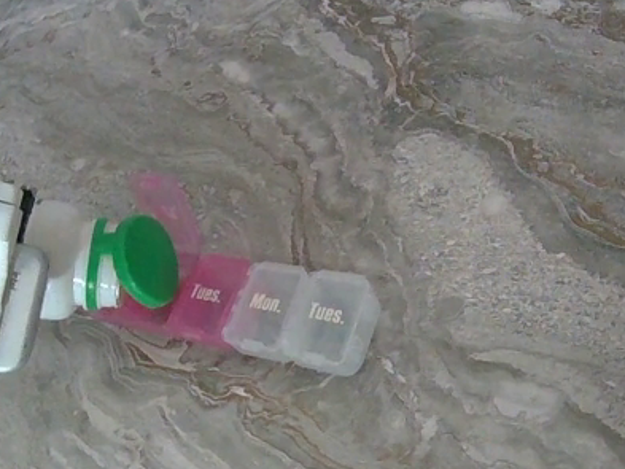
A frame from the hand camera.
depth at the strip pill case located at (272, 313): 26 centimeters
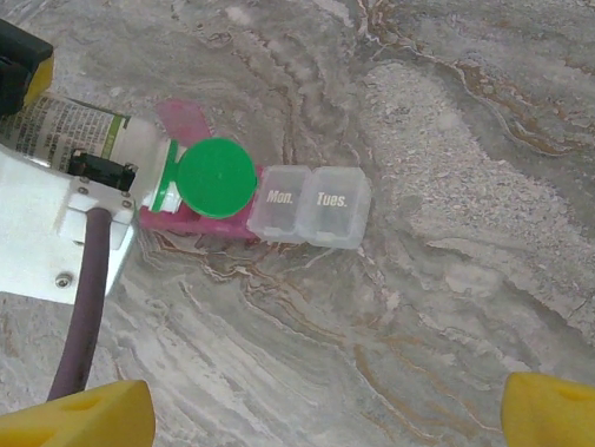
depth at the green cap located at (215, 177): 22 centimeters
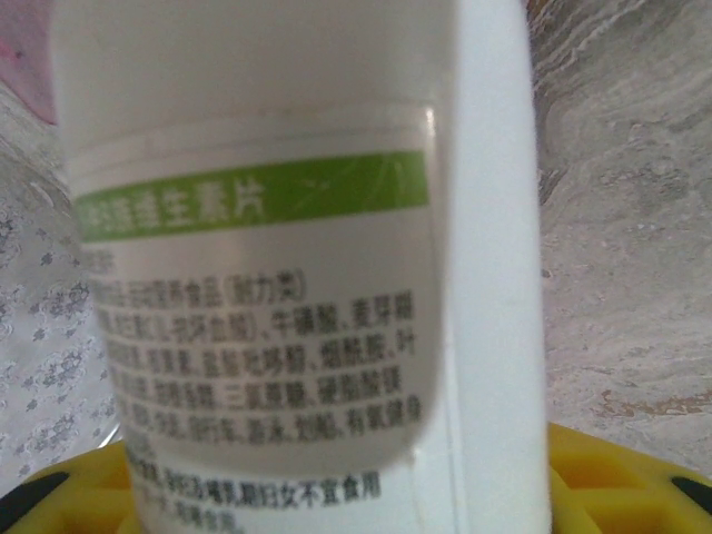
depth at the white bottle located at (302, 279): 4 centimeters
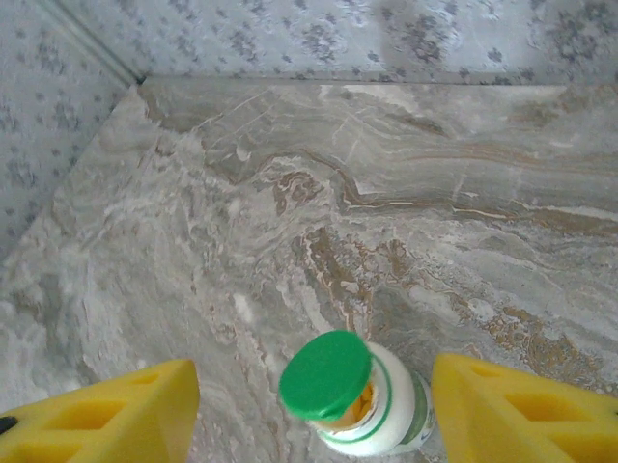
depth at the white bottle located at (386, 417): 15 centimeters
